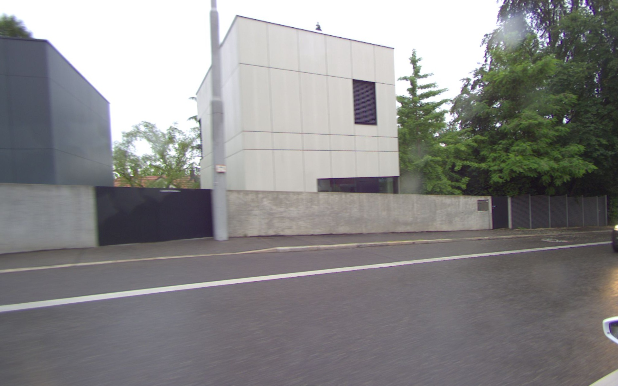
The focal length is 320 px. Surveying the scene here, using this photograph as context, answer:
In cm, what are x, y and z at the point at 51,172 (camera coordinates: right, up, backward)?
(-798, 68, -973)

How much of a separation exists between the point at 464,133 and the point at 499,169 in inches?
103

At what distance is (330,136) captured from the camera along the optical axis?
41.4 ft

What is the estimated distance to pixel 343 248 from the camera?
27.7ft

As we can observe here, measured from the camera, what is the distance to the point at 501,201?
15.1 metres

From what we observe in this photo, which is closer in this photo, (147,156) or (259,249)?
(259,249)

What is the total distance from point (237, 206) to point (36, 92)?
7013mm

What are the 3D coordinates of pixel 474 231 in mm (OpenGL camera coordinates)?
(6497, -1391, -12650)

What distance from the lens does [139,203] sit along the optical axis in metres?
7.94

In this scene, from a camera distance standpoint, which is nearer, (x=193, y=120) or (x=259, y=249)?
(x=259, y=249)

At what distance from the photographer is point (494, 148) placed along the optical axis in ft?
52.2

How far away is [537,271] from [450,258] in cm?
174

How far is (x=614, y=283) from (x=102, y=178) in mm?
17621

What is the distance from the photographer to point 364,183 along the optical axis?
13382mm

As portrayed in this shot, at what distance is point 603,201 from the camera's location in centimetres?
2041

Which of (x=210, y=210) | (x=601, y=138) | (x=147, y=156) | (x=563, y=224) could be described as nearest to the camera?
(x=210, y=210)

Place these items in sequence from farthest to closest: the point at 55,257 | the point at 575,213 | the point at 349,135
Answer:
the point at 575,213 → the point at 349,135 → the point at 55,257

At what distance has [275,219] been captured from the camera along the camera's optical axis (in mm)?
9748

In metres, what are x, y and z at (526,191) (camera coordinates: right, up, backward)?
(11.11, 0.18, -16.36)

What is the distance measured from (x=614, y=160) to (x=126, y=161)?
1150 inches

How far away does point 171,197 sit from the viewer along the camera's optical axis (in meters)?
8.32

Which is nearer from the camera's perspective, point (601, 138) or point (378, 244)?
point (378, 244)

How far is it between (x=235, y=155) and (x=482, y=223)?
11273 millimetres
